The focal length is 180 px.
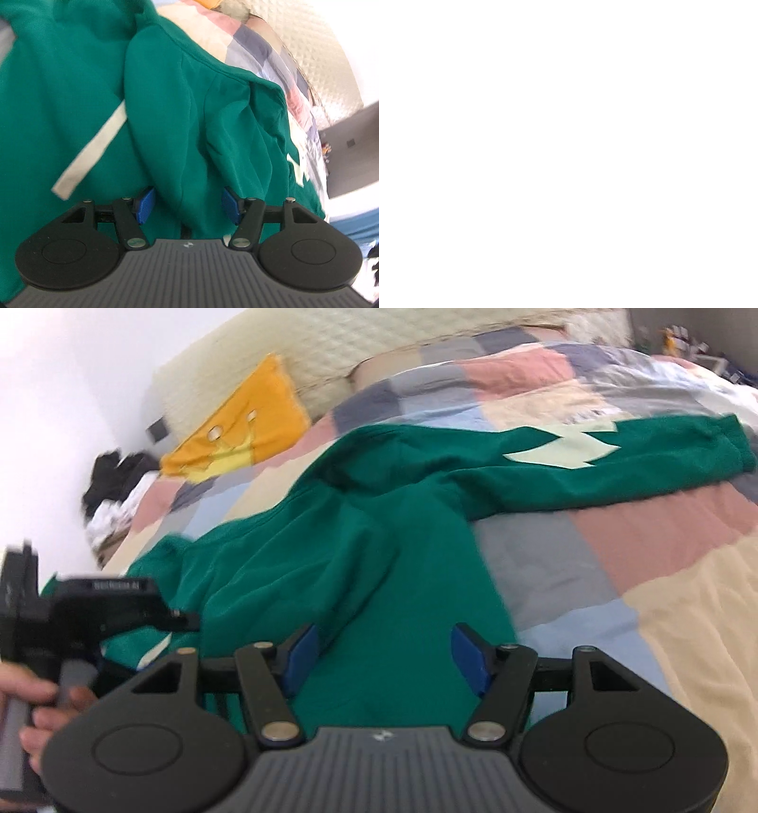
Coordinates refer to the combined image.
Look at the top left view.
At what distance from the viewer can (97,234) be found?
0.060 meters

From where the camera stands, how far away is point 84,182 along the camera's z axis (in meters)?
0.140

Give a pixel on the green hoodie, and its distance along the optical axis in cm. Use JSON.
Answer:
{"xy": [59, 71], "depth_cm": 13.1}

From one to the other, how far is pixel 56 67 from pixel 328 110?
1.449m

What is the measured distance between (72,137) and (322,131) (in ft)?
5.172

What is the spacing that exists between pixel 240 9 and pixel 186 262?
1.049 meters

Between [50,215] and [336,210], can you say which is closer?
[50,215]

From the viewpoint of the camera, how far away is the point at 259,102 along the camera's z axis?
1.309 feet

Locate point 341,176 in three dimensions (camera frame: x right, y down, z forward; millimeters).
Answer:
(1319, 245, 1144)

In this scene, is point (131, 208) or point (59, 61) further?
point (59, 61)

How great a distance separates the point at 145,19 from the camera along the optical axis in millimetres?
227

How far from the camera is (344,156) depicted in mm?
1200

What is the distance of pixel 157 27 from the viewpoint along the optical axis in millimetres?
229

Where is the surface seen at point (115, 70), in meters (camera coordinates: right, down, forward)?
(-0.097, -0.100, 0.199)

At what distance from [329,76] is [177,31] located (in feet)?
3.653

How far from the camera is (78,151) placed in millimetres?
141

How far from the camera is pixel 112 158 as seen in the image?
0.532ft

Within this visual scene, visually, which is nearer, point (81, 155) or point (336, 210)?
point (81, 155)
